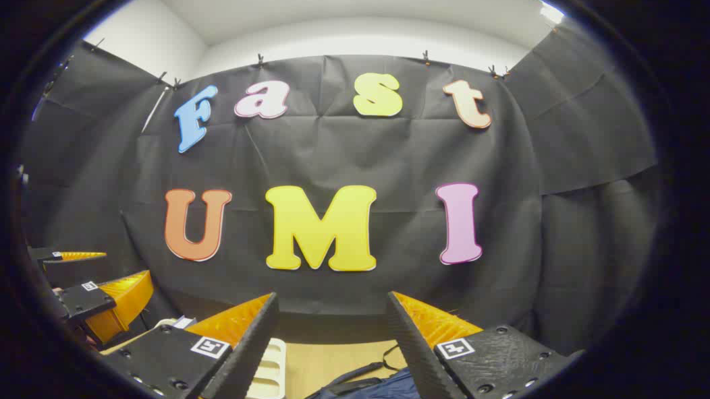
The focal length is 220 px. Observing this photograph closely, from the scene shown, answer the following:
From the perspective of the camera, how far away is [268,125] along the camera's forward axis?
72.6 centimetres

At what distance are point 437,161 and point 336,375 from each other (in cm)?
85.0

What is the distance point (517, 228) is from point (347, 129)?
769mm

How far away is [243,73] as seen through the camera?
76.9cm

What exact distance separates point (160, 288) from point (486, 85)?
1.687 m

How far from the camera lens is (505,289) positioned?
645 millimetres

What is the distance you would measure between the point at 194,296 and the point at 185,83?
3.500ft

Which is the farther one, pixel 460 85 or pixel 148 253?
pixel 460 85

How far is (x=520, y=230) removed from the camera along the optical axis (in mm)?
690

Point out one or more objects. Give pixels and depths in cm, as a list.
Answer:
- bookshelf [266,374]: 27.6 cm
- wooden table [335,360]: 54.2 cm

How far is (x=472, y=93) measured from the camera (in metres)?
0.778

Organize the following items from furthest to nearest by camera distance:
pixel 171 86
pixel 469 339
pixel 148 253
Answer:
pixel 171 86 → pixel 148 253 → pixel 469 339

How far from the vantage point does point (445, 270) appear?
647 mm

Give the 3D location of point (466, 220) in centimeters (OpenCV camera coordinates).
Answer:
(36.9, 6.8, 66.9)

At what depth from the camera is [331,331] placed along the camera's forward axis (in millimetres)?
605

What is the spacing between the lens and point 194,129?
2.195ft

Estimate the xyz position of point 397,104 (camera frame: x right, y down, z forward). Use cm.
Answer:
(17.0, -41.1, 76.6)
